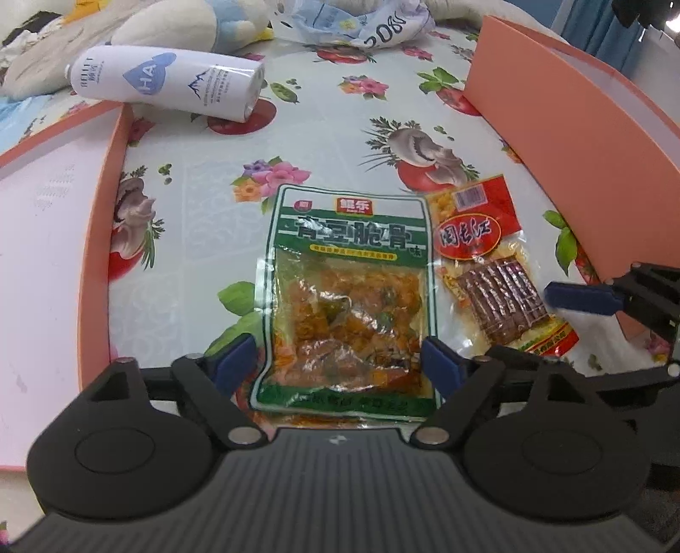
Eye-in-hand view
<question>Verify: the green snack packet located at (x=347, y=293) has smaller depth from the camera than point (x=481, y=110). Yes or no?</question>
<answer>Yes</answer>
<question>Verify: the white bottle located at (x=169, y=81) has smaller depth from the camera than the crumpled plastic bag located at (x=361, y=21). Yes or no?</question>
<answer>Yes</answer>
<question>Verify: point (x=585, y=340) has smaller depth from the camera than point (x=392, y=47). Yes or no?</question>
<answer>Yes</answer>
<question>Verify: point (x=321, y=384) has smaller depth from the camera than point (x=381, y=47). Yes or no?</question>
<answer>Yes</answer>
